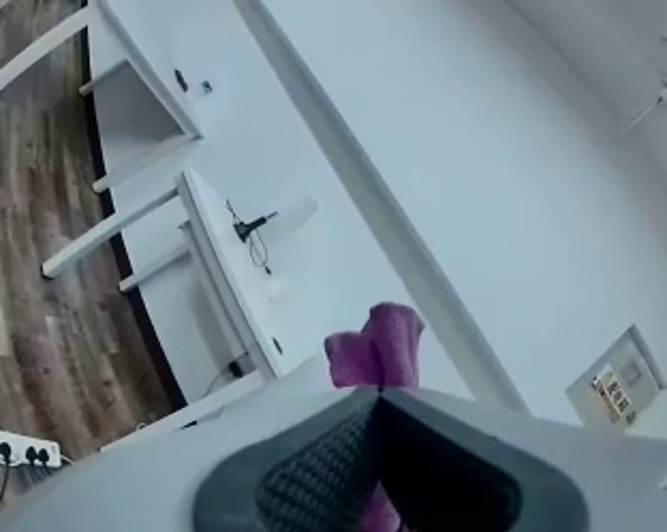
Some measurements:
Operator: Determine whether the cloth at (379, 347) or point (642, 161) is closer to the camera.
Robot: The cloth at (379, 347)
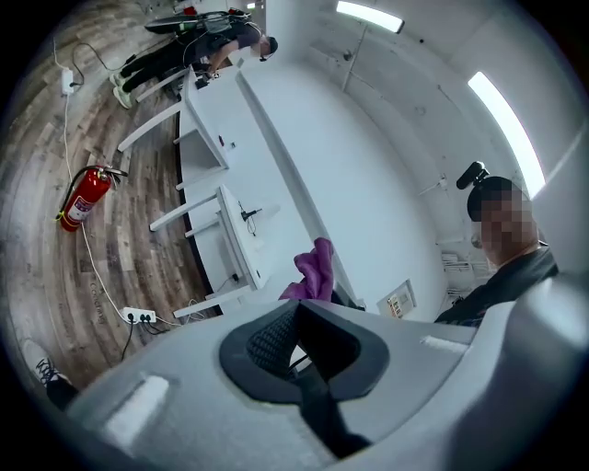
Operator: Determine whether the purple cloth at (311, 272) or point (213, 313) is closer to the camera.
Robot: The purple cloth at (311, 272)
